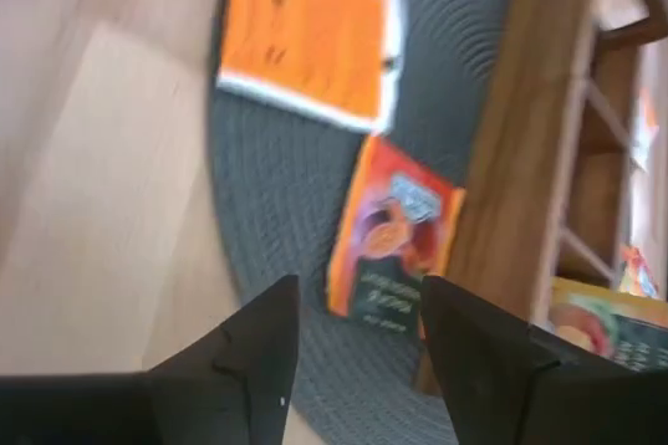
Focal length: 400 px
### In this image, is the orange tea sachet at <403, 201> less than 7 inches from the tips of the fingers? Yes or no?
Yes

